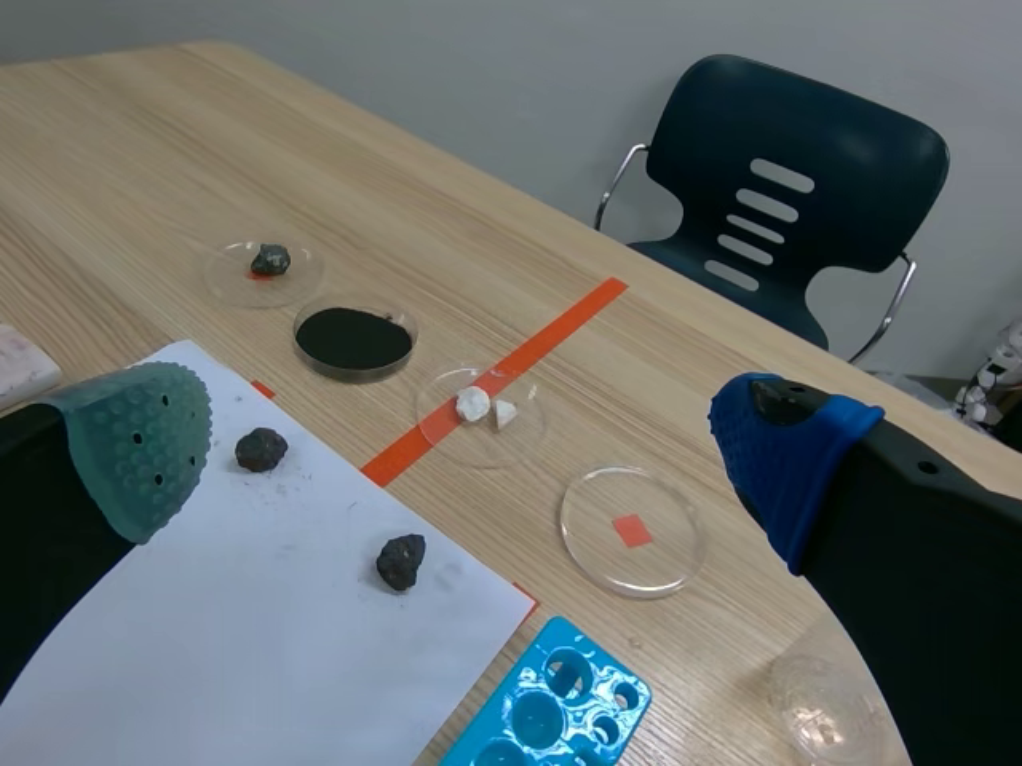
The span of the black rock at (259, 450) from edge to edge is 2.8cm.
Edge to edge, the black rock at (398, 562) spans 2.1cm.
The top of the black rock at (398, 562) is 1.7cm above the table.
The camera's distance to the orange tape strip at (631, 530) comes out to 38.8cm.
